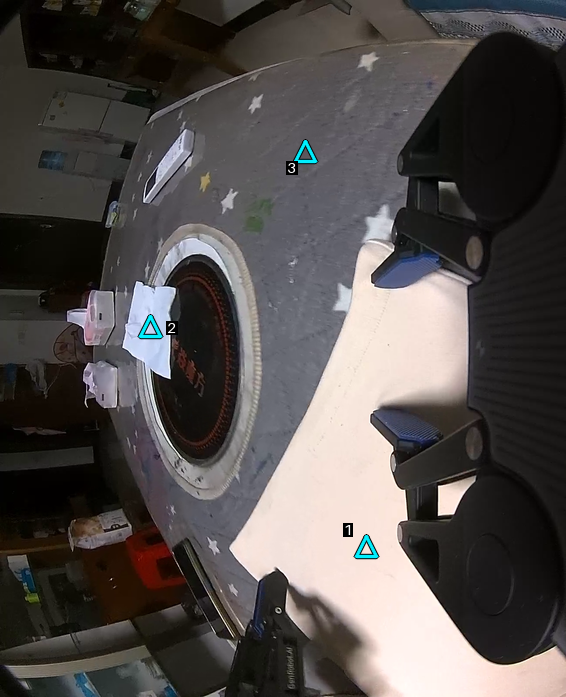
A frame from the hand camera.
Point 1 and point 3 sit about 27.3 cm from each other.
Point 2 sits 41.4 cm from the camera.
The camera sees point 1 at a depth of 16.6 cm.
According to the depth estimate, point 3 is 21.1 cm from the camera.
